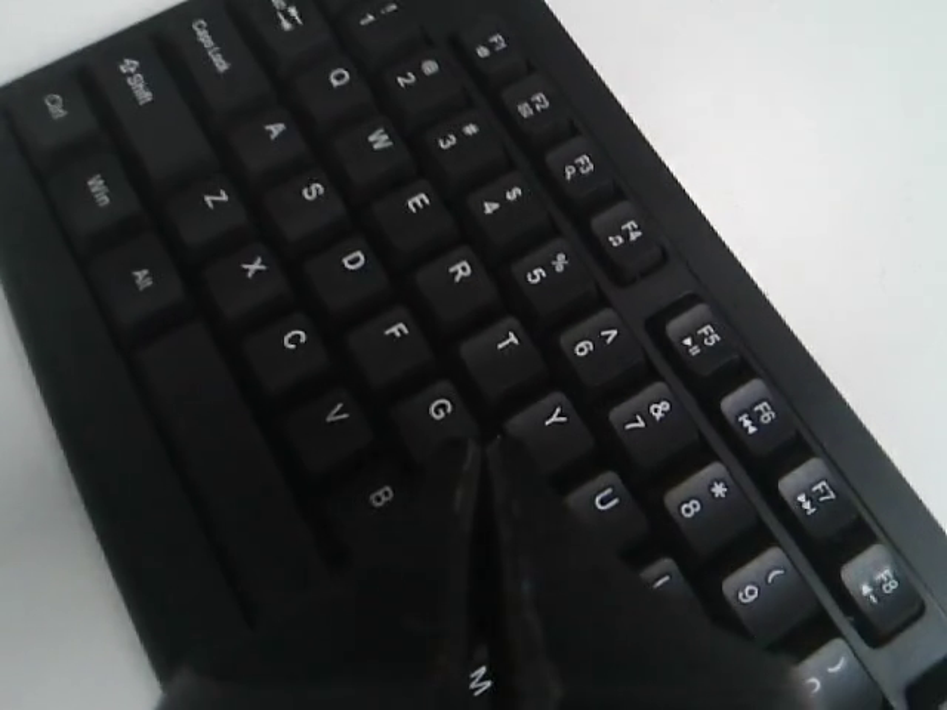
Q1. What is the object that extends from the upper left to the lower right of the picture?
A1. A black computer keyboard.

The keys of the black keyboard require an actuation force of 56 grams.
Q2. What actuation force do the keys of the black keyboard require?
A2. The keys require an actuation force of 56 grams.

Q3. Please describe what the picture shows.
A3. The picture shows a black device with lettered and numbered keys lying at an angle on a white surface, with dark gripper fingers reaching in from the bottom edge.

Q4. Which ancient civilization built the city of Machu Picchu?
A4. Machu Picchu was built by the Inca civilization.

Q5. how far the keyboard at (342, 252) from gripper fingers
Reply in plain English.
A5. Around 6.8 cm, I'd say.

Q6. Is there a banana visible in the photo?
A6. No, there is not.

